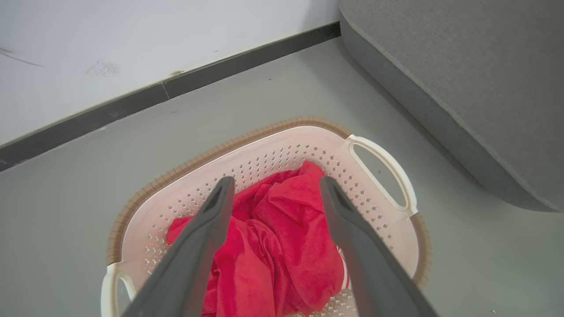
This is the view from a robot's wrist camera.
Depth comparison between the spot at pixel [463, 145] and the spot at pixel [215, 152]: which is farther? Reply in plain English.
I'd go with the spot at pixel [463, 145].
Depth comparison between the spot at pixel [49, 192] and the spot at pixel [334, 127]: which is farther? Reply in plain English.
I'd go with the spot at pixel [49, 192].
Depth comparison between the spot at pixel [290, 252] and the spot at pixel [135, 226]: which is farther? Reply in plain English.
I'd go with the spot at pixel [290, 252].
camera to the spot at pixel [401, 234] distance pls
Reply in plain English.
9.4 inches, roughly.
